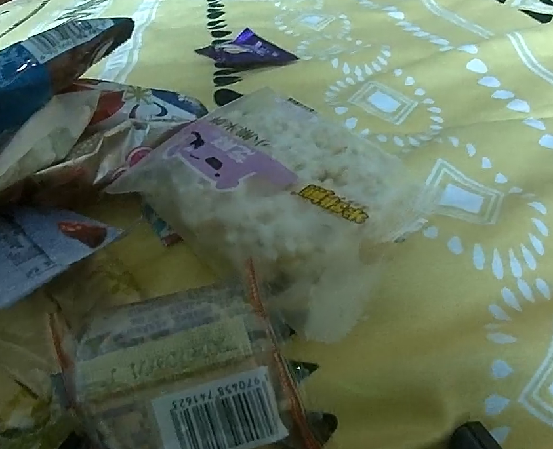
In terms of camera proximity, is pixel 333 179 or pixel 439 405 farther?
pixel 333 179

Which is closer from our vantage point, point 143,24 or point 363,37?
point 363,37

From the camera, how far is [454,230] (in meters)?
0.150

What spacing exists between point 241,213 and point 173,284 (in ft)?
0.106

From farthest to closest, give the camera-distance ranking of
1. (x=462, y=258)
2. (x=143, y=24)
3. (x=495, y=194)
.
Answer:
(x=143, y=24) > (x=495, y=194) > (x=462, y=258)

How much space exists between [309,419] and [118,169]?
4.36 inches

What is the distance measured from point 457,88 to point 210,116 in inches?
7.32

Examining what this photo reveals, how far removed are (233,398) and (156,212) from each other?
0.257 ft

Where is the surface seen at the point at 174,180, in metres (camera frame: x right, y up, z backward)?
(-0.035, 0.016, -0.135)

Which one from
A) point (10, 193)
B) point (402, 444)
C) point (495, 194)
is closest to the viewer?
point (402, 444)

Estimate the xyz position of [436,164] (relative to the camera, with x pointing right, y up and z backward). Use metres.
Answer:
(0.077, 0.032, -0.185)

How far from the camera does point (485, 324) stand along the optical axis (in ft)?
0.378

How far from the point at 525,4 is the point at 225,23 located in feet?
1.103

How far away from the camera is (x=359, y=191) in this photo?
13.5 cm

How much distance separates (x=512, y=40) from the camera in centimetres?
29.2

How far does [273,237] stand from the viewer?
0.119 metres

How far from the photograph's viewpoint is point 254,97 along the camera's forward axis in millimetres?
171

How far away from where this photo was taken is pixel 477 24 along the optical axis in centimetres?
33.6

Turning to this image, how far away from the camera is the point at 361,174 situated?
0.141 meters

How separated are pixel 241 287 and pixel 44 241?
0.059 metres

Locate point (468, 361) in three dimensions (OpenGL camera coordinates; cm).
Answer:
(5.8, -3.9, -10.6)

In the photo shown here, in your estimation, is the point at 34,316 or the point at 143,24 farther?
the point at 143,24

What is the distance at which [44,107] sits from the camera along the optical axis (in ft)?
0.384
